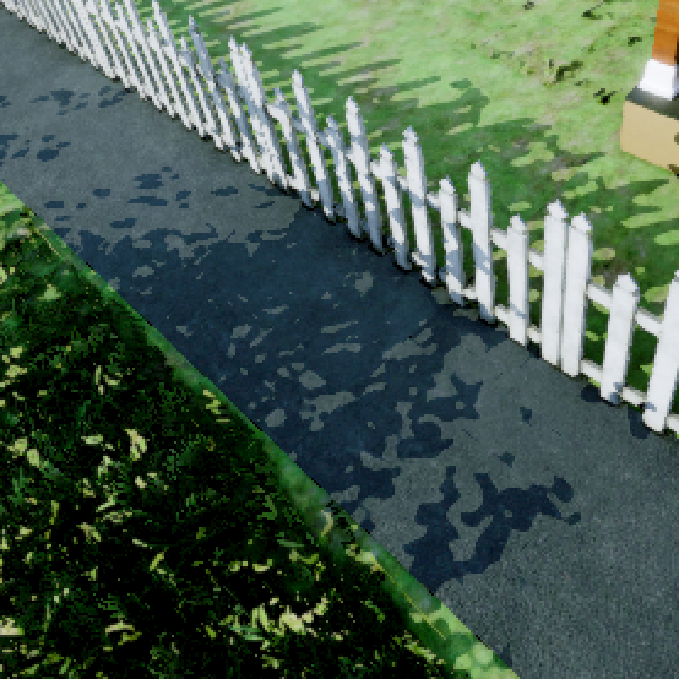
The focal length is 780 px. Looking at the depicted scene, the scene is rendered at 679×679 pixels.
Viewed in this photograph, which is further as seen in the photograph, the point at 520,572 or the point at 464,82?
the point at 464,82

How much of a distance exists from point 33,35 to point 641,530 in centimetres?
628

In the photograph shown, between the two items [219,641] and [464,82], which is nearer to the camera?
[219,641]

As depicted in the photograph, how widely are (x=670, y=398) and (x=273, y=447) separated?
1.84 meters

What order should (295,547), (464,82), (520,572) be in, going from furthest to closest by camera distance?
(464,82) → (295,547) → (520,572)

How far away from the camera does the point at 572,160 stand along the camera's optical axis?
4.69 meters

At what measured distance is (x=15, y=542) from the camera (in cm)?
388

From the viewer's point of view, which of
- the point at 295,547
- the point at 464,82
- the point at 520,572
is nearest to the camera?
the point at 520,572

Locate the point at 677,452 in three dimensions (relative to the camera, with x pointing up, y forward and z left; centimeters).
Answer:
(-46, 366, -150)

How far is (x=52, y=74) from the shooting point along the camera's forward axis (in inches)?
248

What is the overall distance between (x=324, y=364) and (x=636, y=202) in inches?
78.8

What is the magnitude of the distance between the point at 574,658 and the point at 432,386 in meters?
1.31

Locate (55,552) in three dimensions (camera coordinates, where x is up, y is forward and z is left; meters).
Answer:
(-0.95, 3.89, 1.33)

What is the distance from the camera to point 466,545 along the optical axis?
142 inches

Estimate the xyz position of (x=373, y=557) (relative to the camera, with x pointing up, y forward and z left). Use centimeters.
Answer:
(-91, 365, -15)

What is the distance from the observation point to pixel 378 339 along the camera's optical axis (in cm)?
426

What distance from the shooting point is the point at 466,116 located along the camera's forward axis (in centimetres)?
508

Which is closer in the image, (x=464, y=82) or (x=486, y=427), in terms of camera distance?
(x=486, y=427)

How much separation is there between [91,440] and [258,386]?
0.89m

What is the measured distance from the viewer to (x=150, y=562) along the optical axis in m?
3.81

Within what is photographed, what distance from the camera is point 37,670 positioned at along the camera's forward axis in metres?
3.52

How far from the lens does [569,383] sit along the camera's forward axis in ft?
12.9

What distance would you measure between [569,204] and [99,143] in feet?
11.1
